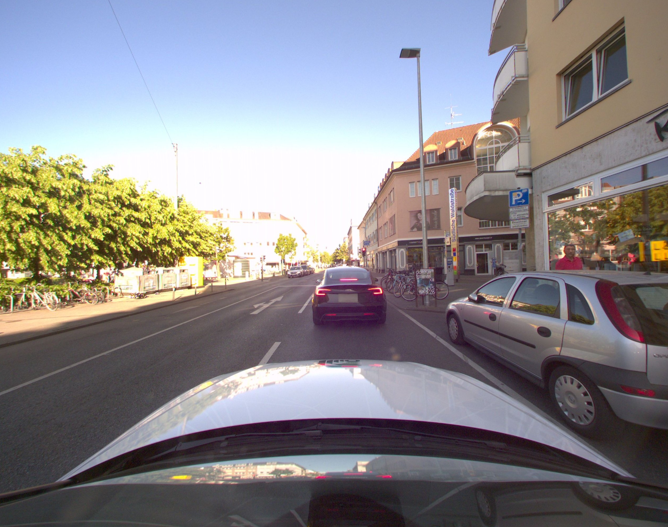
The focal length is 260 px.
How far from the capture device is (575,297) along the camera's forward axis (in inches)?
95.8

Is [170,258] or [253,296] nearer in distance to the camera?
[253,296]

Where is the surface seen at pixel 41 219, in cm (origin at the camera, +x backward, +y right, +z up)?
(-1096, -1242, 183)

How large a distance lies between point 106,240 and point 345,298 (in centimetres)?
1492

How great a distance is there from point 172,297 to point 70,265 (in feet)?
14.4

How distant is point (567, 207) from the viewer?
7.31 m

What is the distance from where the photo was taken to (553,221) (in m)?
8.09

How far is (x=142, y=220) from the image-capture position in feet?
49.1

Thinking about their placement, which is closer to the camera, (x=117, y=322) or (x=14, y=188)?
(x=117, y=322)

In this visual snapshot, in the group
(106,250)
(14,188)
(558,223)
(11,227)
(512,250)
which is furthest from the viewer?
(512,250)

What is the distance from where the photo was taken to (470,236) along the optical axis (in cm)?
2466

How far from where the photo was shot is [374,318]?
231 inches

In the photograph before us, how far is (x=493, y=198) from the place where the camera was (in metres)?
9.20

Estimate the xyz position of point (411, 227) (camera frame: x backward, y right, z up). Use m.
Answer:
(-26.76, 8.13, 3.74)

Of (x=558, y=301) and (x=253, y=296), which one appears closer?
(x=558, y=301)

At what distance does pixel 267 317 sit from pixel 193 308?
15.3 ft

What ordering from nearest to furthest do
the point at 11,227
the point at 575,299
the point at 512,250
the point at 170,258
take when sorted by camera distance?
the point at 575,299
the point at 11,227
the point at 170,258
the point at 512,250

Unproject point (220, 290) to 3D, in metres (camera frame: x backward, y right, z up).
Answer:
(-18.11, -7.99, -1.88)

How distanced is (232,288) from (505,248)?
24.4 meters

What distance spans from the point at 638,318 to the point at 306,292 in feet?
42.1

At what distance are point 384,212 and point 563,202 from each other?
89.3ft

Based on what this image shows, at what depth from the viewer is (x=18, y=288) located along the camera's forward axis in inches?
409

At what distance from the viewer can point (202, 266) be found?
20.4m
